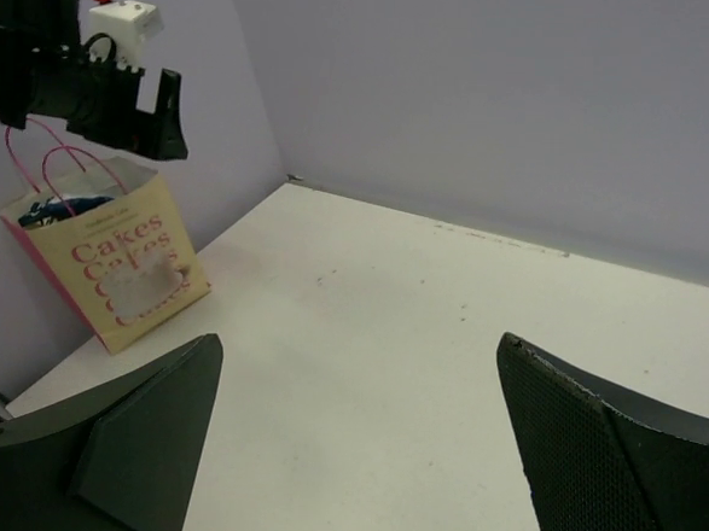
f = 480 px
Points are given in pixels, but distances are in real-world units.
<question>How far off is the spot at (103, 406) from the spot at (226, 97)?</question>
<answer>1005 mm</answer>
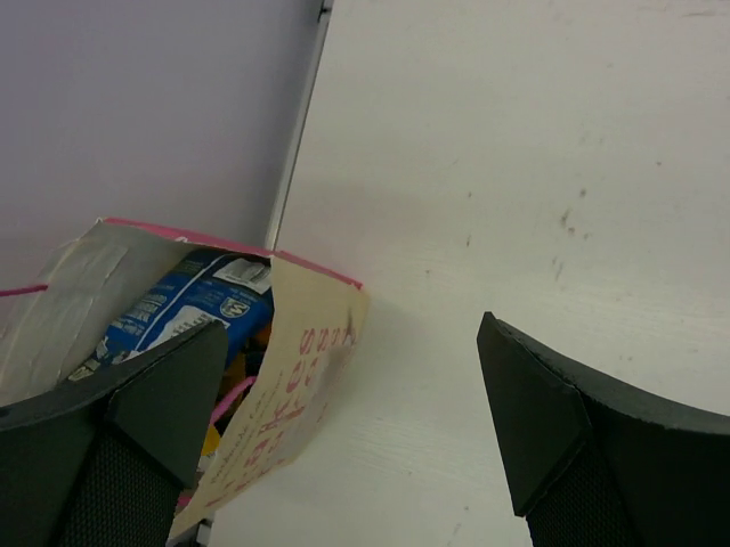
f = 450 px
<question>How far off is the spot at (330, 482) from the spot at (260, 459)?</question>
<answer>196 mm</answer>
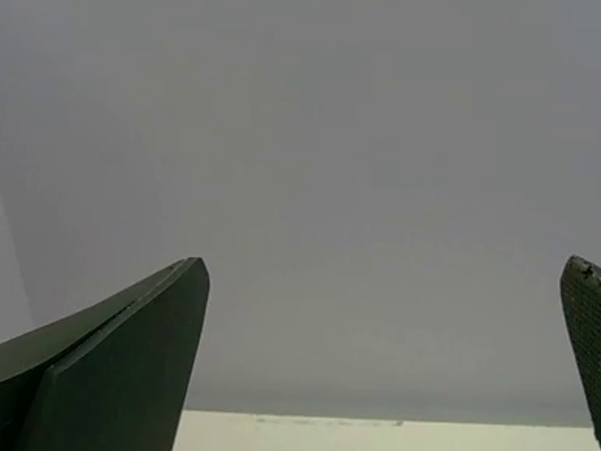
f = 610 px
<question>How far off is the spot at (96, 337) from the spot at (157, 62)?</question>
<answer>917 mm</answer>
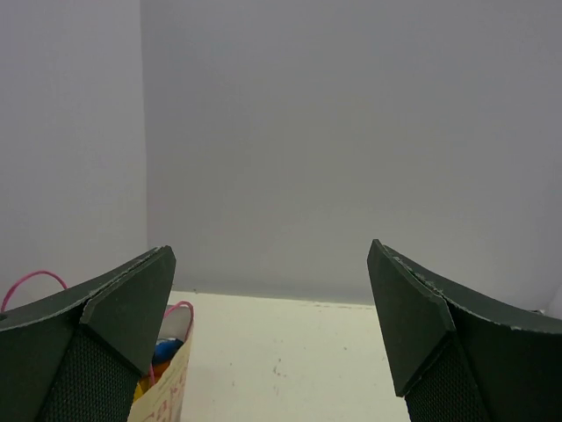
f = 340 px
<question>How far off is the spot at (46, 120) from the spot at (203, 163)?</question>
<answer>408 mm</answer>
